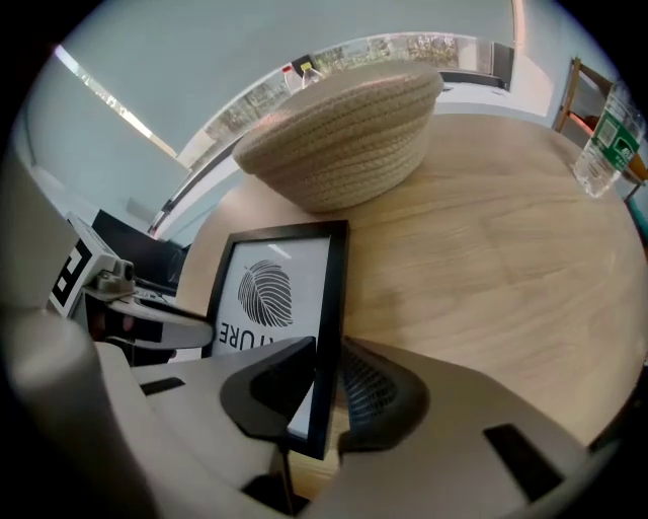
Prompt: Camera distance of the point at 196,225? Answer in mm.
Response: Depth: 1008 millimetres.

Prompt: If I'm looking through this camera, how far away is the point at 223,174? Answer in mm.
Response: The depth is 697 millimetres.

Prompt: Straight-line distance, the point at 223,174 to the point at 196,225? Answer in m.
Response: Close to 0.593 metres.

